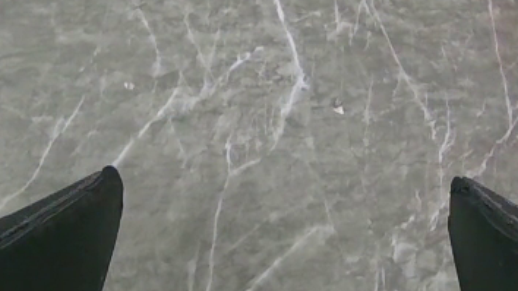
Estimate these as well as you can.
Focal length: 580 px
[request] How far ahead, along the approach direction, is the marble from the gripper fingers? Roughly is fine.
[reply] About 28 cm
